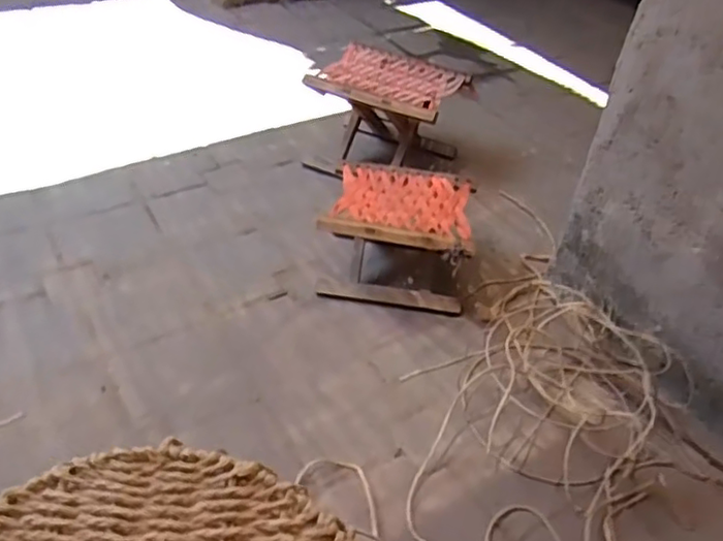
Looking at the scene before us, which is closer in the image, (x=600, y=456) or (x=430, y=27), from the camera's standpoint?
(x=600, y=456)

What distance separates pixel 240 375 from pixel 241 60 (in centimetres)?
141.5

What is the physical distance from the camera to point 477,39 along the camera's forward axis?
2.54 m

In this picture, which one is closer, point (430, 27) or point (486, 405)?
point (486, 405)

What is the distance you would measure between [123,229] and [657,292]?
3.470ft

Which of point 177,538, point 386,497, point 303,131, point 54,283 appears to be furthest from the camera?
point 303,131

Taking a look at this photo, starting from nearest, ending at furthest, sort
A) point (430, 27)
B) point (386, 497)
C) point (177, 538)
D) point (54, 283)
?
point (177, 538) → point (386, 497) → point (54, 283) → point (430, 27)

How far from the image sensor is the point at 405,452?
1054 mm

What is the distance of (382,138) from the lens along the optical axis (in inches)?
70.31

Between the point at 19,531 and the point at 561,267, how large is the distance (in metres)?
1.15

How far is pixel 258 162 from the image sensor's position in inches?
66.07

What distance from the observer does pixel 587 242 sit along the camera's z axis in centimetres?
125.6

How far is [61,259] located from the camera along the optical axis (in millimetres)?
1333

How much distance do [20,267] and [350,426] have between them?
737 mm

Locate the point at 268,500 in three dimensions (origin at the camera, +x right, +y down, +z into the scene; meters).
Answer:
(-0.054, 0.133, 0.383)

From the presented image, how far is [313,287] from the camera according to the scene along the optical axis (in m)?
1.32

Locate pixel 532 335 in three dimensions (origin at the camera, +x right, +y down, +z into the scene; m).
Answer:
(0.324, 0.123, 1.255)

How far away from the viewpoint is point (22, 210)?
142.9 cm

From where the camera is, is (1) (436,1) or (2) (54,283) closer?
(2) (54,283)

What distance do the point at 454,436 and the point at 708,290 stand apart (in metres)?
0.47

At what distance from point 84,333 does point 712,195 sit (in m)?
1.08

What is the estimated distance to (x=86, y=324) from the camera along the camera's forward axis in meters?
1.21

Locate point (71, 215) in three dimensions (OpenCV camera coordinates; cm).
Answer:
(-62.9, -12.0, 143.6)
